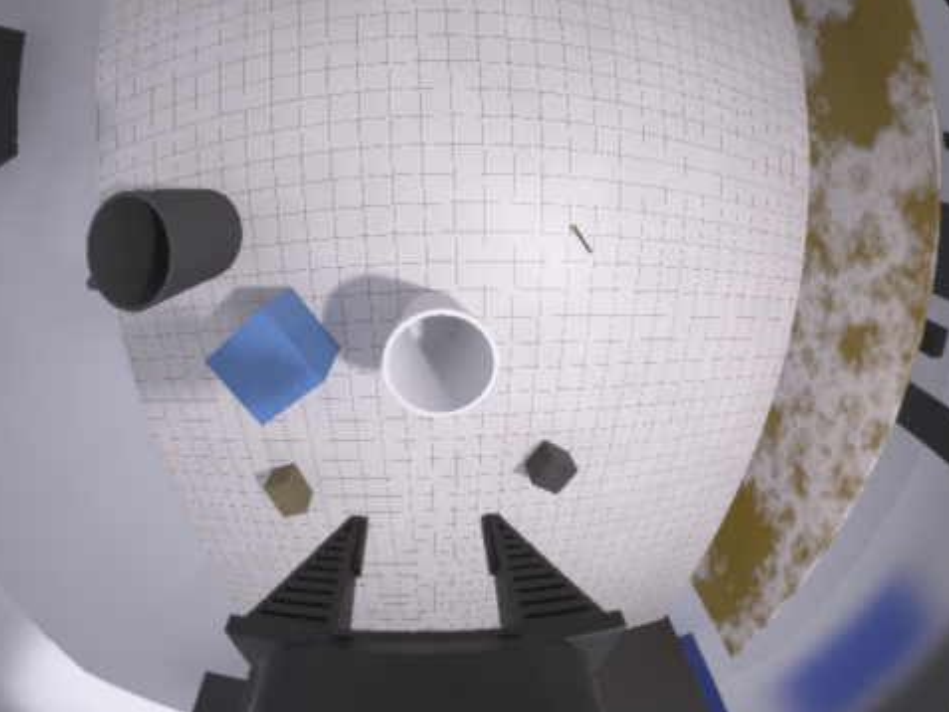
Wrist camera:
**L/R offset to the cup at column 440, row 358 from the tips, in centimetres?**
right 1.4 centimetres

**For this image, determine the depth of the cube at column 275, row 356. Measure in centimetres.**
24.8 centimetres

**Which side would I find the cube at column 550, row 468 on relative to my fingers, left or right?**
right

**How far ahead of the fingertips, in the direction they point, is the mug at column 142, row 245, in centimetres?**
16.0 centimetres

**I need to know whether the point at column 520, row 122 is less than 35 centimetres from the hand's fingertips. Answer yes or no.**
yes

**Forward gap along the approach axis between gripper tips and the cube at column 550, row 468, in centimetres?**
16.9 centimetres

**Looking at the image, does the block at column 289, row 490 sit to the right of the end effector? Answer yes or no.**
no

